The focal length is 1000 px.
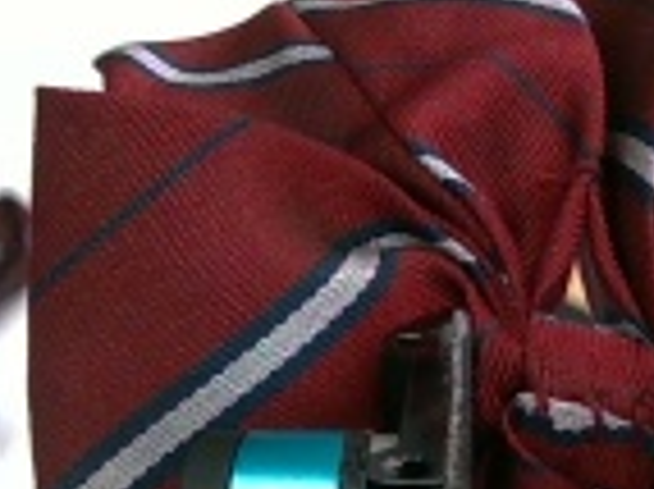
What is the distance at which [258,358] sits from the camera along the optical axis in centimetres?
9.7

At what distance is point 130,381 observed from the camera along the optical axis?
0.330 feet

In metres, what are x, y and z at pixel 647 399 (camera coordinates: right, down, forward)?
(0.030, 0.015, 0.090)

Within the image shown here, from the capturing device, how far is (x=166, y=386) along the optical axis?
100mm

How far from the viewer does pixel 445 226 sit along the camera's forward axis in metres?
0.099

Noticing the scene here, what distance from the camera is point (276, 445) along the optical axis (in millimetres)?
82

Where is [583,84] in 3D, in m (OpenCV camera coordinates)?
(0.025, -0.016, 0.098)

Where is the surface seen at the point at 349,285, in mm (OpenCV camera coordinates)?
(2, 4, 96)

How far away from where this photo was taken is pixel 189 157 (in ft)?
0.333

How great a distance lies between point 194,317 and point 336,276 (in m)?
0.014

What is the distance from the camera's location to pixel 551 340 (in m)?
0.094

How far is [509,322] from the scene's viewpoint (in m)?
0.096

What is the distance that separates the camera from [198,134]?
10.2 centimetres
